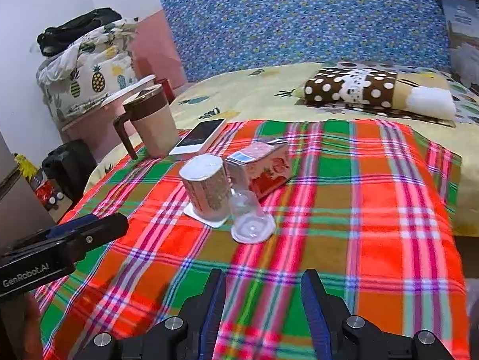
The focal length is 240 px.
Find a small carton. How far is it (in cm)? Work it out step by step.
Pixel: (261, 167)
Endpoints: (249, 145), (274, 189)
Apparent size = sqrt((274 - 249)**2 + (189 - 145)**2) = 51 px
True size ~ 6.0 cm
Depth = focal length * true size / apparent size = 240 * 6.0 / 51 = 28.2 cm
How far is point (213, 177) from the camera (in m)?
0.24
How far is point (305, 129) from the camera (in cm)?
36.7
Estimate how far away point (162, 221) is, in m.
0.30
